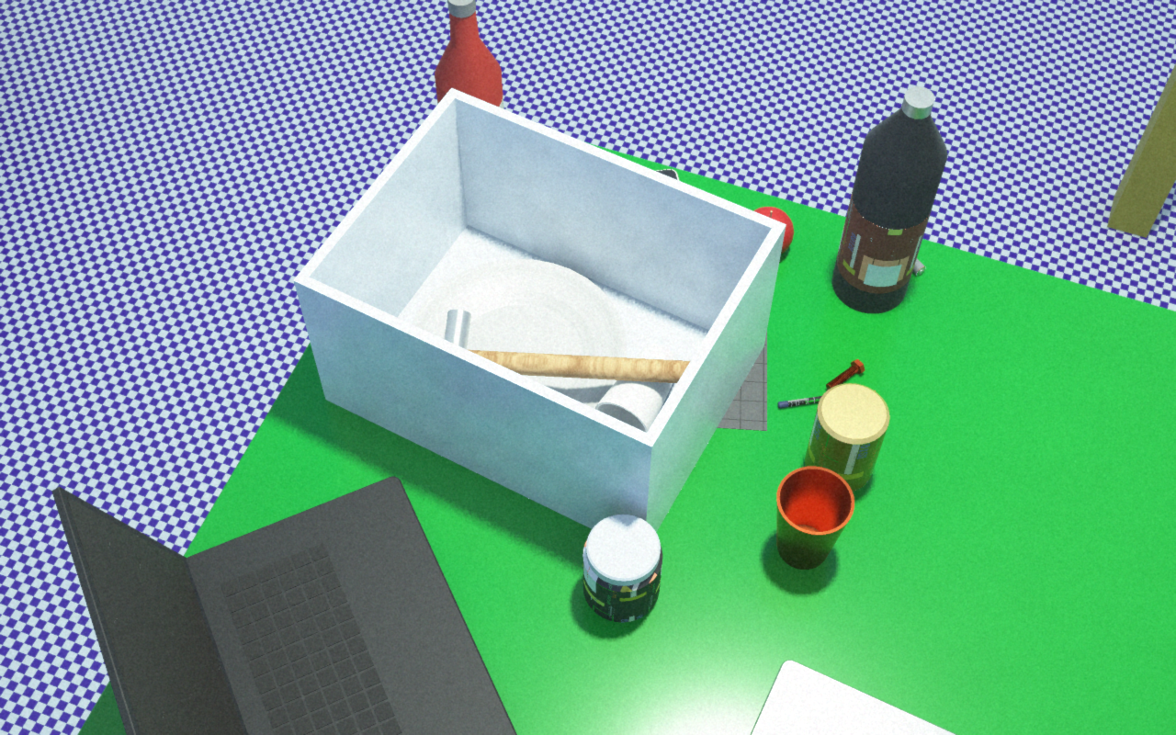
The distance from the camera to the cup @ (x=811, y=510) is 153 cm.
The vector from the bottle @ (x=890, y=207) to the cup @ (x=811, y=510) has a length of 33 cm.
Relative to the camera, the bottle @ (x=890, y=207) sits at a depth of 155 cm.
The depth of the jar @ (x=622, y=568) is 142 cm.
